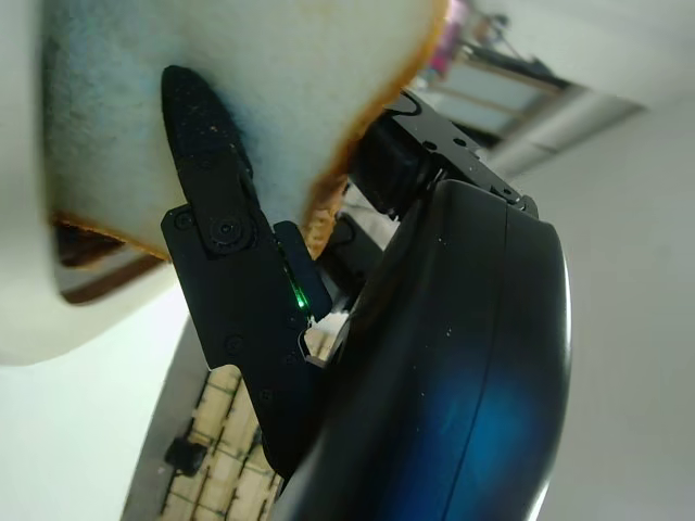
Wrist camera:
The actual distance between the surface at 672,309 and the surface at 559,70 is close to 8.3 feet.
The distance from the camera to the surface at 556,70 is 11.0 feet.
The camera sees the surface at 633,40 at a depth of 9.1 feet.
Between the surface at 559,70 and the surface at 631,388, the more distant from the lens is the surface at 559,70.
The estimated depth of the surface at 672,309 from the camera is 7.6 feet.
In terms of distance to the camera, between the surface at 505,122 and the surface at 238,497 the larger belongs to the surface at 505,122.
The direct distance between the surface at 505,122 and the surface at 633,40 works out to 5.0 feet.
